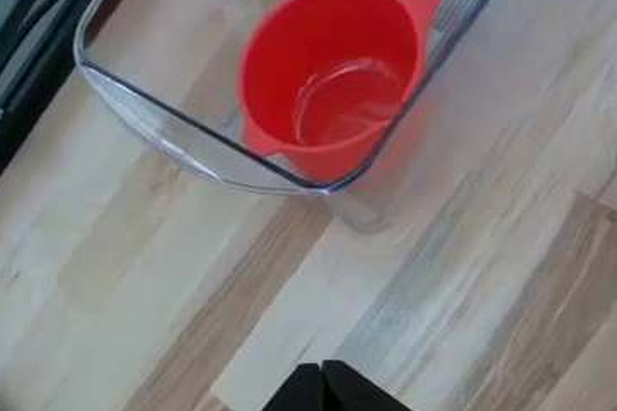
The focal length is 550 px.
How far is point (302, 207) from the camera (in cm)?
30.1
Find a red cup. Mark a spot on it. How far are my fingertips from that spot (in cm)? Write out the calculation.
Where the fingertips would meet: at (319, 387), depth ≈ 11.0 cm
Red cup: at (333, 65), depth ≈ 29.9 cm
Forward = object depth − fingertip depth = 29.9 − 11.0 = 18.9 cm
Right of the fingertips ≈ 2.5 cm
Down from the fingertips ≈ -14.1 cm
Distance = √(forward² + right² + down²) = √(18.9² + 2.5² + (-14.1)²) = 23.7 cm
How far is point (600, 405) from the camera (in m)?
0.232
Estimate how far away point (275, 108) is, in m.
0.285
